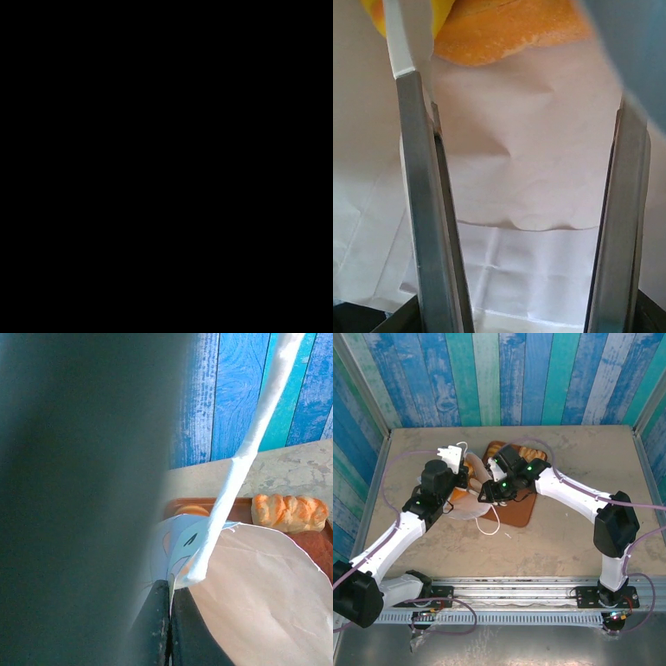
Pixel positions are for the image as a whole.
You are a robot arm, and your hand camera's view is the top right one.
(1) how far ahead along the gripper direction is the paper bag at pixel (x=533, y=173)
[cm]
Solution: about 14.6 cm
